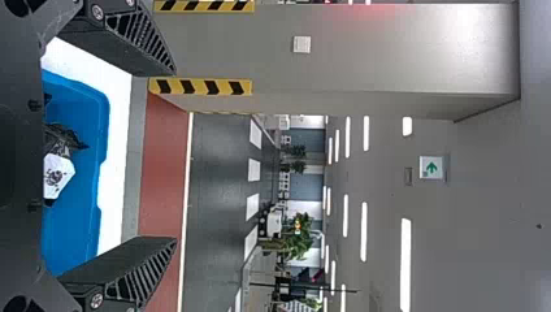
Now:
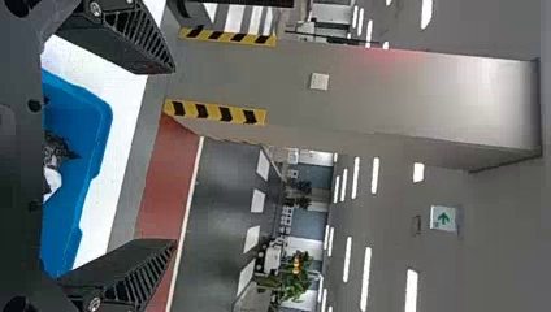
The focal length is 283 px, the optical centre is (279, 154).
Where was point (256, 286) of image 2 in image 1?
[261, 250]
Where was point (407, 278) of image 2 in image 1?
[401, 227]
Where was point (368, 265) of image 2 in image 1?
[365, 219]
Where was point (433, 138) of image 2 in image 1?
[418, 91]
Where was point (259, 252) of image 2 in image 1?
[260, 218]
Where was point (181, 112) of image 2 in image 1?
[167, 90]
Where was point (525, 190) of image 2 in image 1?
[506, 133]
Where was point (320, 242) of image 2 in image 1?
[318, 203]
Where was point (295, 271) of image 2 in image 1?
[297, 231]
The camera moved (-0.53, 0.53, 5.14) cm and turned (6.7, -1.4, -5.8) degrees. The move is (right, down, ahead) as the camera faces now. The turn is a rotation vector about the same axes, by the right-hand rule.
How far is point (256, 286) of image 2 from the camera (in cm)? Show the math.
Match in image 1: (261, 250)
Lens distortion: small
Without the rotation = (261, 250) rotated by (-6.7, 1.4, 5.8) degrees = (255, 286)
Parallax in x = 255 - 256 = -1 px, too small to triangulate
Depth ≈ 787.0 cm
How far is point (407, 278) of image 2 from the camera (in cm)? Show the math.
Match in image 1: (401, 227)
Lens distortion: small
Without the rotation = (401, 227) rotated by (-6.7, 1.4, 5.8) degrees = (404, 278)
Parallax in x = 404 - 407 = -3 px, too small to triangulate
Depth ≈ 378.9 cm
